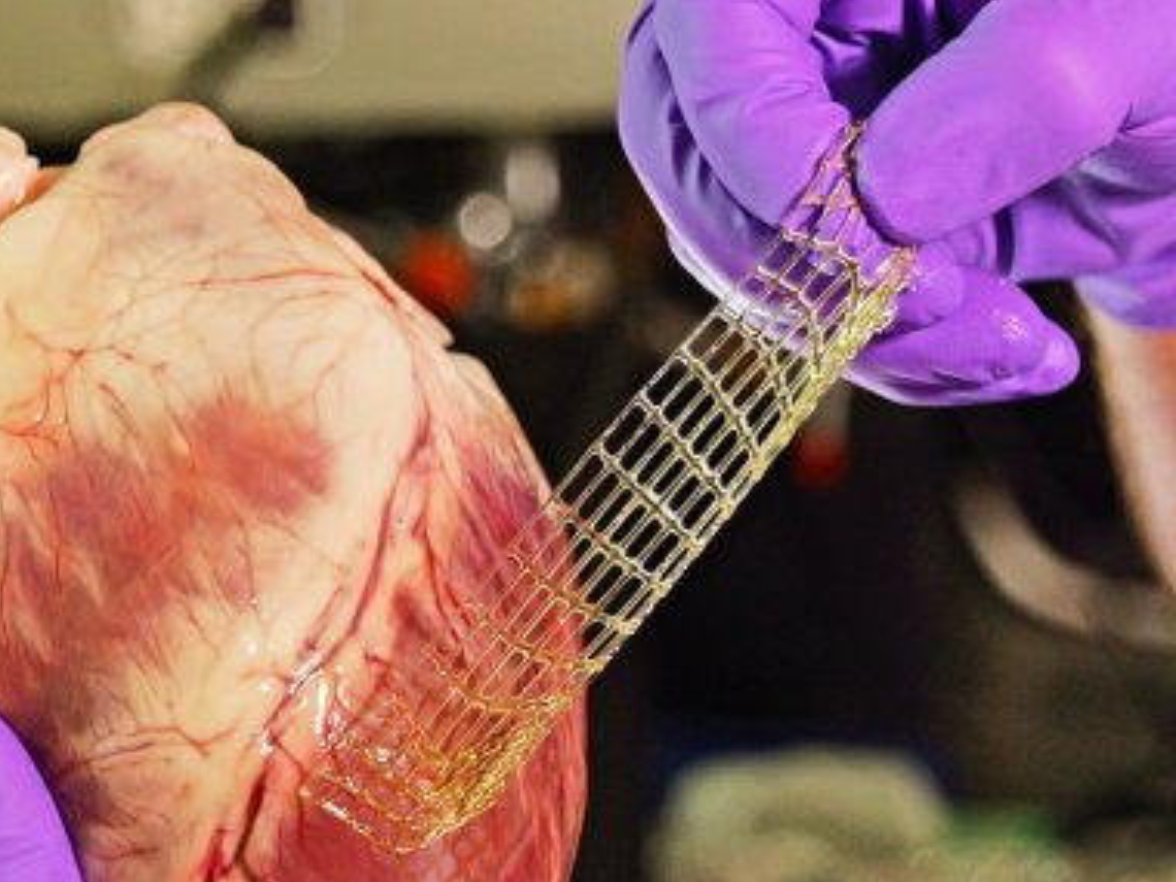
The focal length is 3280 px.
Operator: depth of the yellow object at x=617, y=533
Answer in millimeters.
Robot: around 529 mm
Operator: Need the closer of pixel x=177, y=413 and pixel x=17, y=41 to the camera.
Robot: pixel x=177, y=413
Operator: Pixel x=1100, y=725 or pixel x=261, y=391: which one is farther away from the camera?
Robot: pixel x=1100, y=725
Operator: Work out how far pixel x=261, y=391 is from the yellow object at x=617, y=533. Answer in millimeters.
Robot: around 62 mm
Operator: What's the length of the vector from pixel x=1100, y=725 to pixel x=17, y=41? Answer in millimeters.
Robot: around 390 mm
